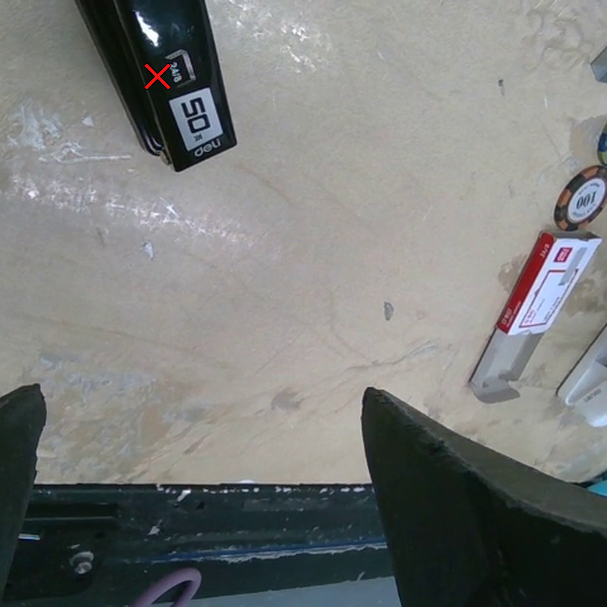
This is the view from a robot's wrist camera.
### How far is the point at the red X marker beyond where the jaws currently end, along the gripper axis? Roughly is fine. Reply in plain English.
That'd be 7cm.

